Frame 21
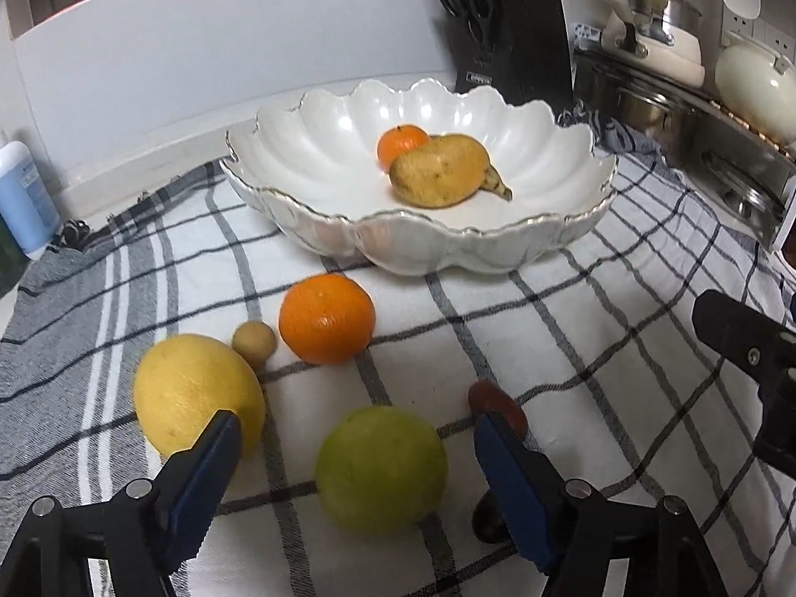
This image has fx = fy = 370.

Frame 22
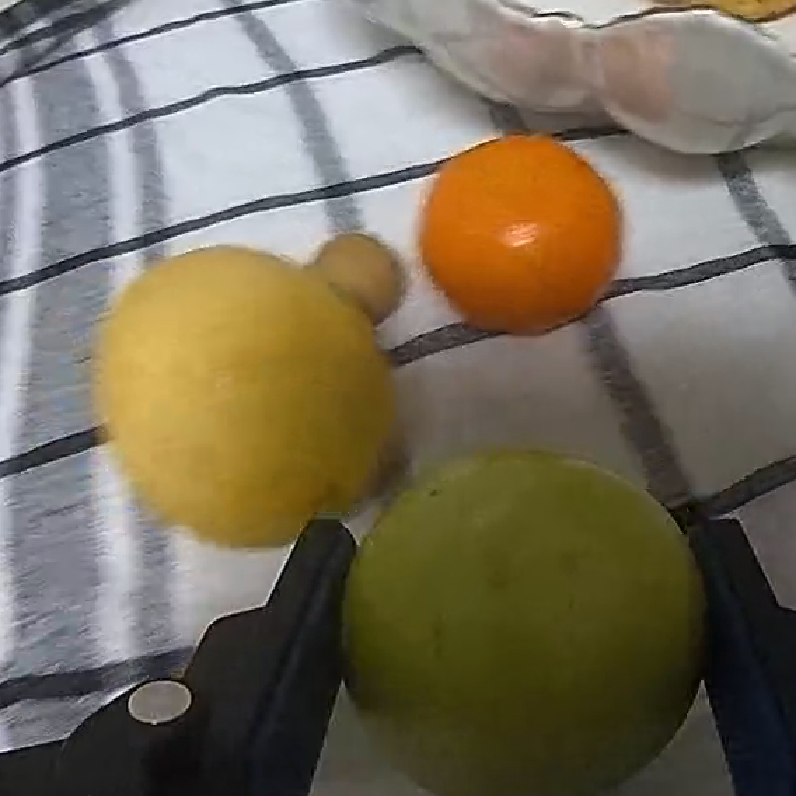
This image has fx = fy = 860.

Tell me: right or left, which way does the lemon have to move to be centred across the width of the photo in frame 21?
right
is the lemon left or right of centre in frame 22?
left
